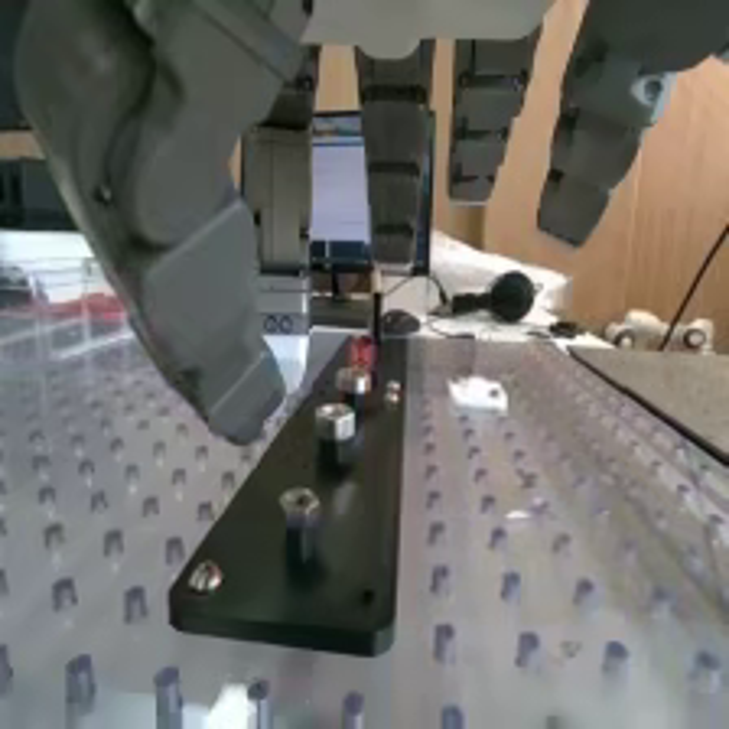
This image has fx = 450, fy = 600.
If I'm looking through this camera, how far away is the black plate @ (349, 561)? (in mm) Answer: 151 mm
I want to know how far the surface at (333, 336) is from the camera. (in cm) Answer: 52.0 cm
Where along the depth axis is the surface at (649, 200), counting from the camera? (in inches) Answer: 104.3 in
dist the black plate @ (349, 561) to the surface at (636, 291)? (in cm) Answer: 307.3 cm
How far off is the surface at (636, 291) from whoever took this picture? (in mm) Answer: 2718 mm
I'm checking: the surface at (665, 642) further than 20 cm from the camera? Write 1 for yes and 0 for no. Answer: 0
